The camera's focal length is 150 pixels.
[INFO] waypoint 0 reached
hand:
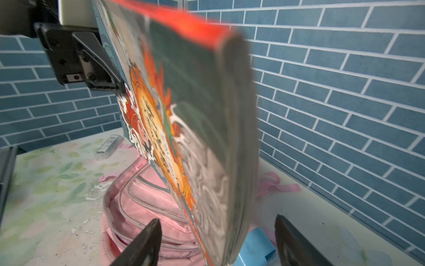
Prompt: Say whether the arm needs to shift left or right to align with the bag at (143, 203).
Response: left

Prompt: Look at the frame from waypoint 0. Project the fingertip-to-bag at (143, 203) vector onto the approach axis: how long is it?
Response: 18.4 centimetres

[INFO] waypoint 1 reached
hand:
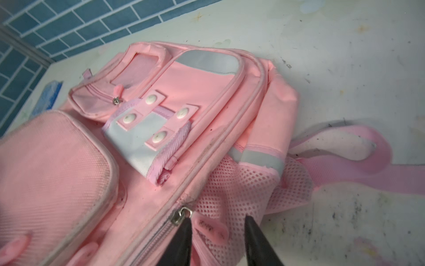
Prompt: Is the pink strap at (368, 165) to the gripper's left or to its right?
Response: right

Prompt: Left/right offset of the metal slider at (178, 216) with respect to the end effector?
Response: 2.6 centimetres left

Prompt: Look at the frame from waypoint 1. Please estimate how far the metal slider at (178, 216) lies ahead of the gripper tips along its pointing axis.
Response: 1.3 centimetres

